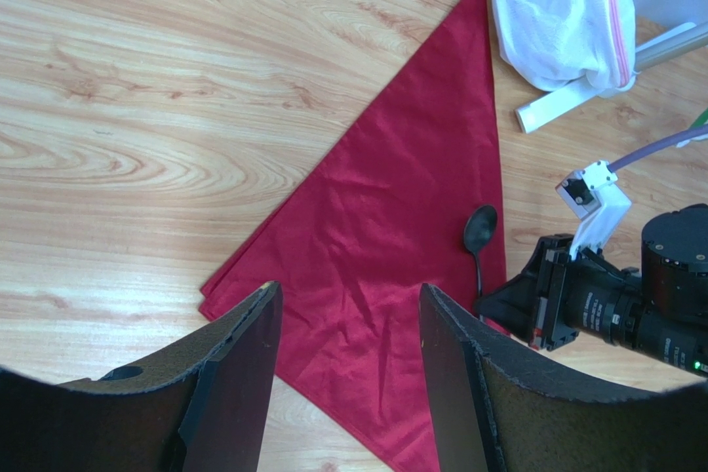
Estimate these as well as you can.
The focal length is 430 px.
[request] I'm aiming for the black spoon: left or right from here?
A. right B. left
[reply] A
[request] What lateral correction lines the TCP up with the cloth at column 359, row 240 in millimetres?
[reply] 6mm right.
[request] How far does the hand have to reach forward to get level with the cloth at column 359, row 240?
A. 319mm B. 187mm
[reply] B
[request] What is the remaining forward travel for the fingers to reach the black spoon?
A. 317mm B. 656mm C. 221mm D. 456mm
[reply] C
